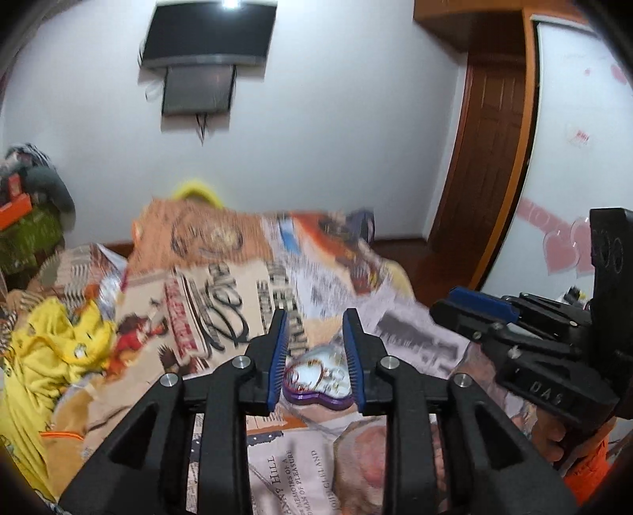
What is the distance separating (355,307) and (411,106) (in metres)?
1.79

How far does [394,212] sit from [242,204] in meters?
1.27

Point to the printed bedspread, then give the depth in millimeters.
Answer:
(222, 293), 431 millimeters

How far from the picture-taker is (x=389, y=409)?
0.197ft

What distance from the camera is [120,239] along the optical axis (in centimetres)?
120.1

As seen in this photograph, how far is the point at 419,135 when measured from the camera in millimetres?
1708

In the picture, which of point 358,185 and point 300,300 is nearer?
point 300,300

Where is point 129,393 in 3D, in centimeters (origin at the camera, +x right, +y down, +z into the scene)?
(-27.1, 19.9, 22.8)

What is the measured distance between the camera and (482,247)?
165.5 centimetres

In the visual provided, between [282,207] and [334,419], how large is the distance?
4.784ft

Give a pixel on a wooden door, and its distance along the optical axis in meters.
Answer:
(486, 158), 1.512 meters

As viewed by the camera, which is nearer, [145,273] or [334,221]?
[145,273]

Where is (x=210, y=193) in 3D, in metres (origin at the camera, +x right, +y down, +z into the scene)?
(-0.645, -0.377, 1.339)

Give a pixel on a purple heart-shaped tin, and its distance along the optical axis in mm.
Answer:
(316,386), 281 mm

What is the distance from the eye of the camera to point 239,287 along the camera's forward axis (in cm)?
45.1

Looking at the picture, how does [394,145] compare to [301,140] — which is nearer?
[301,140]

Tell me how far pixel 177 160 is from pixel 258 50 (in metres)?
0.78

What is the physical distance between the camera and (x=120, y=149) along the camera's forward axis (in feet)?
3.14

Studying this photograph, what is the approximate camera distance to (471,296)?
0.15 m

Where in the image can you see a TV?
(206, 35)

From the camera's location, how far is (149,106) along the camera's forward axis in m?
0.92
